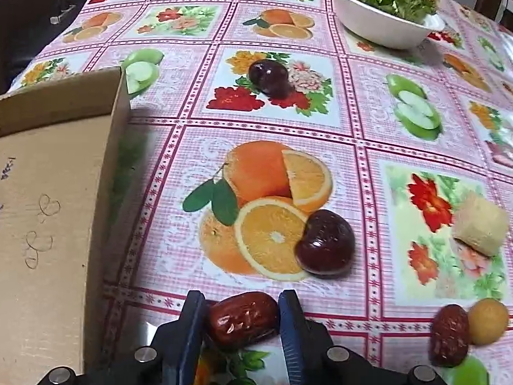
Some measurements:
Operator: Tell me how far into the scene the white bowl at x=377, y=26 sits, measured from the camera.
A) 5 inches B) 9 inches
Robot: B)
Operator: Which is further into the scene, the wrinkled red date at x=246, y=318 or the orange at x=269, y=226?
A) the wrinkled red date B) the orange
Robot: B)
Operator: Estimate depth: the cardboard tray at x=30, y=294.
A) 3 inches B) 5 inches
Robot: B)
